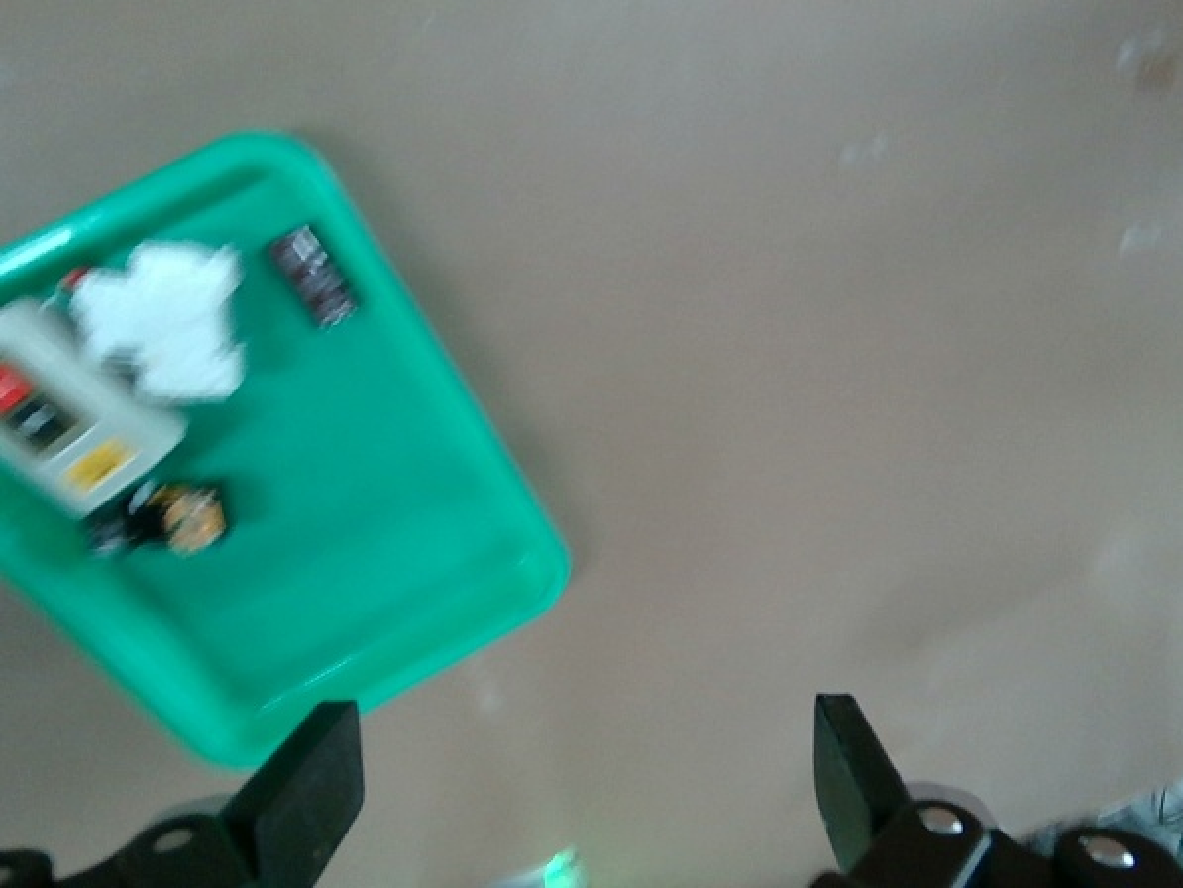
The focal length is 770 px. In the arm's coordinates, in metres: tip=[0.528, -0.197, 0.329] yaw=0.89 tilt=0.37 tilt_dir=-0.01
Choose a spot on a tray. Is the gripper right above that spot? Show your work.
Tray: at (389, 546)
Spot straight below the gripper: (490, 329)
Error right in the image ≈ -0.078 m
Error up in the image ≈ -0.137 m
Image right, in the arm's axes = (cos(yaw), sin(yaw)) = (cos(0.89), sin(0.89)) = (0.629, 0.777)
Image up, in the arm's axes = (-sin(yaw), cos(yaw)) = (-0.777, 0.629)
Move = error right × image right + error up × image up = -0.078 × (0.629, 0.777) + (-0.137) × (-0.777, 0.629) = (0.057, -0.147) m
Goal = tip + move = (0.528, -0.197) + (0.057, -0.147) = (0.585, -0.344) m
Length of the move = √(0.057² + (-0.147)²) = 0.158 m
Lined up (within 0.02 m)? 0.158 ≥ 0.02, so no
